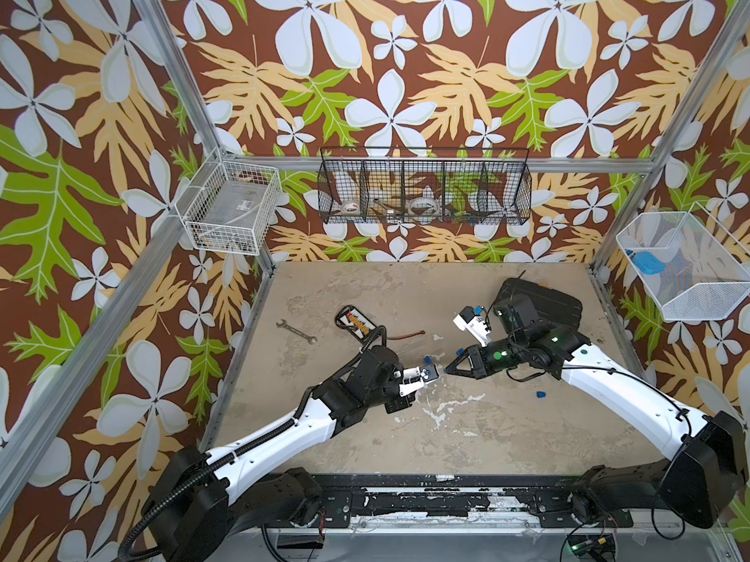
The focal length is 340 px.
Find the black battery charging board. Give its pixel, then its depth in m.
(348, 316), 1.062 m
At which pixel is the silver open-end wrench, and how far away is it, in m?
(311, 339), 1.029 m
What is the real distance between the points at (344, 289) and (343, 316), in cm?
12.8
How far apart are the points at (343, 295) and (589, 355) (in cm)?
79.7
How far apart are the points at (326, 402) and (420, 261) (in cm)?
78.1
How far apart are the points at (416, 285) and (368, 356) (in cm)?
59.3
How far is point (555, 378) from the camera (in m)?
0.58
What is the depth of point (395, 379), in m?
0.71
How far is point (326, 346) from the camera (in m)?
1.02
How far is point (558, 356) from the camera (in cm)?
54.4
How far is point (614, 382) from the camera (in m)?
0.50
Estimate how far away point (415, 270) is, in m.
1.23
